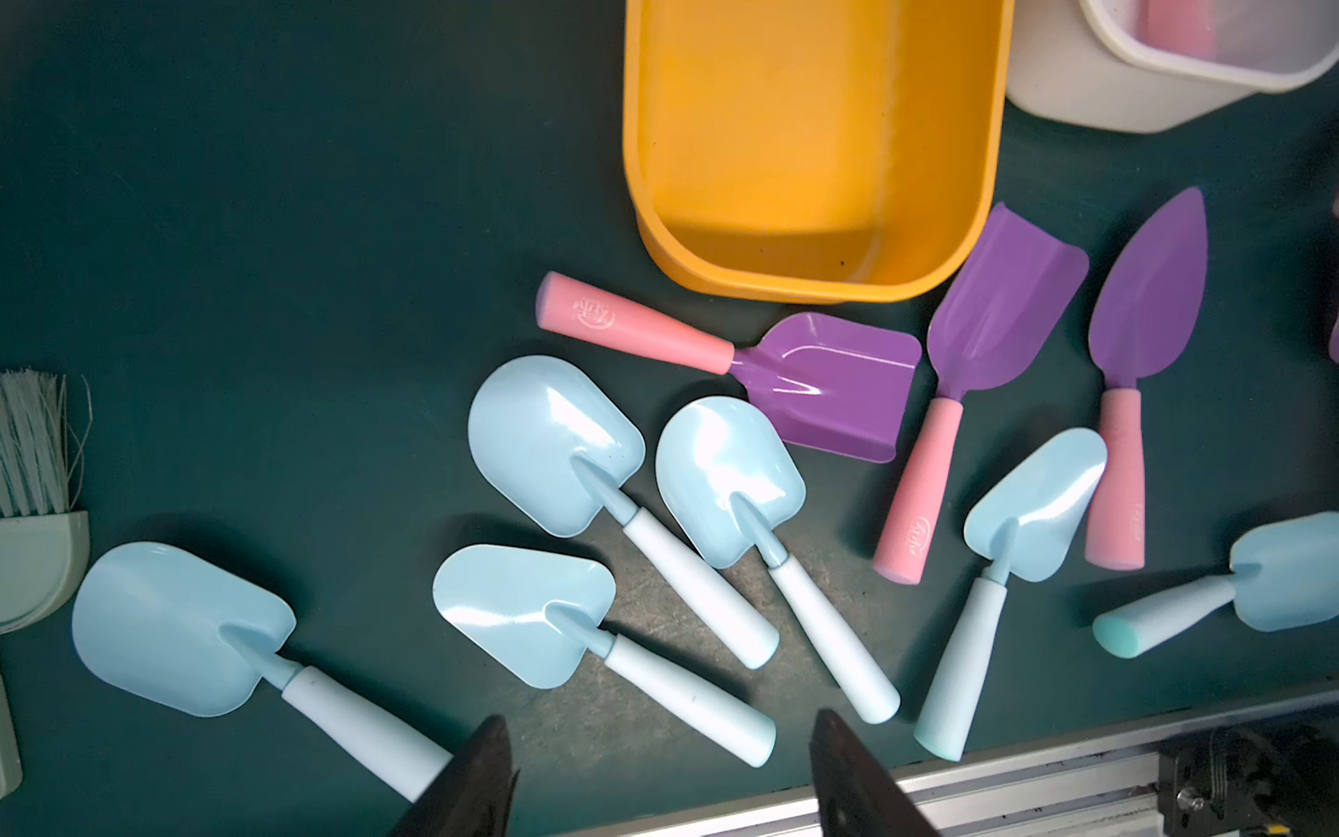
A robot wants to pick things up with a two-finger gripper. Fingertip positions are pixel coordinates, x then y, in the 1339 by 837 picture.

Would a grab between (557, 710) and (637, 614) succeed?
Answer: Yes

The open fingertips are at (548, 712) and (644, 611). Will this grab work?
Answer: Yes

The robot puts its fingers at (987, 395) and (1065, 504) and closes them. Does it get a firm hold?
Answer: No

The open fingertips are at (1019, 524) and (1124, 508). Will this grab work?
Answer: Yes

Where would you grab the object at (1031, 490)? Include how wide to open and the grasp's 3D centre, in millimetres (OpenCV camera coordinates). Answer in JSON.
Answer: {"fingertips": [[965, 489], [1047, 587]], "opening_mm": 90, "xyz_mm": [220, 60, 298]}

